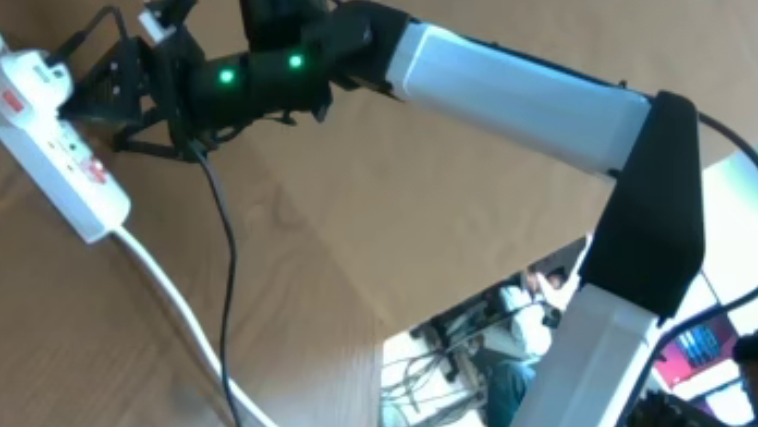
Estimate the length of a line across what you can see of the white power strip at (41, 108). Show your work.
Actual span ≈ 6.7 cm
Opposite edges: (3, 141), (71, 84)
Span in the image = √((71 - 3)² + (141 - 84)²) = 89 px
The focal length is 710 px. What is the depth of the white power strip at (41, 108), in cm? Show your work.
Distance from the camera = focal length · actual span / span in the image = 710 · 6.7 / 89 = 53.4 cm
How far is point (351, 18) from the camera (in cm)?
53.2
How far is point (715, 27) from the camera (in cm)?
83.3
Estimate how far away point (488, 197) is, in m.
0.952
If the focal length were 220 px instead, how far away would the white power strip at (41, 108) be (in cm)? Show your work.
Distance from the camera = focal length · actual span / span in the image = 220 · 6.7 / 89 = 16.6 cm
